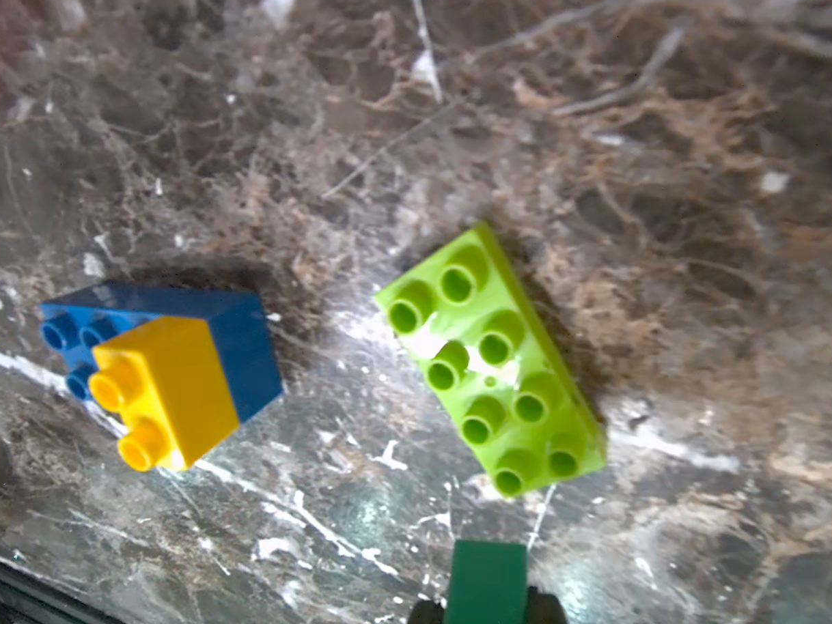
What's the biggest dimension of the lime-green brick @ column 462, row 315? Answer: 6 centimeters.
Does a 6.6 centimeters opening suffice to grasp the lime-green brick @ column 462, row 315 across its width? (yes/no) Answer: Yes.
